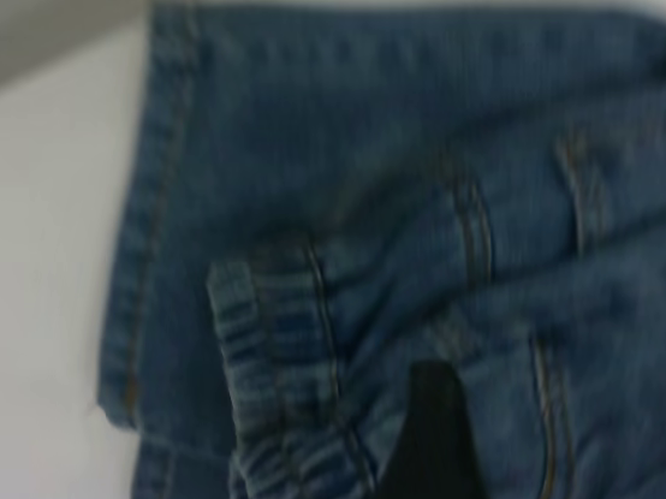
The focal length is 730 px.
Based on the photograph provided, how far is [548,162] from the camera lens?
314mm

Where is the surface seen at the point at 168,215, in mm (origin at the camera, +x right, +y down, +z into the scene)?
(-71, -15, 322)

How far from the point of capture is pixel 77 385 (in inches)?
12.78

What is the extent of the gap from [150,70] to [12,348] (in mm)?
134

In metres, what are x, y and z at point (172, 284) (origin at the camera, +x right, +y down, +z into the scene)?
(-0.070, 0.015, 0.322)

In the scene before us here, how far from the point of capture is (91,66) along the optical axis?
0.32 metres

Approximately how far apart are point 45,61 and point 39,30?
17 mm

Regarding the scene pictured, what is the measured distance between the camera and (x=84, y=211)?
32.2cm

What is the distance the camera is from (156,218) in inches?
12.68

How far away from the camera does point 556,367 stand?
31.3cm

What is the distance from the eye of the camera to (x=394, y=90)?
32.0cm

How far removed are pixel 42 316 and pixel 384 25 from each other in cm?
19.4

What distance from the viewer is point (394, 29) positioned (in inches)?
12.57

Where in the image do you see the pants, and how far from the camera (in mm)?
(433,195), 313 mm

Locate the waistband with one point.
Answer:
(277,351)

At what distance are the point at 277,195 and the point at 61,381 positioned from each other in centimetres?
12.4
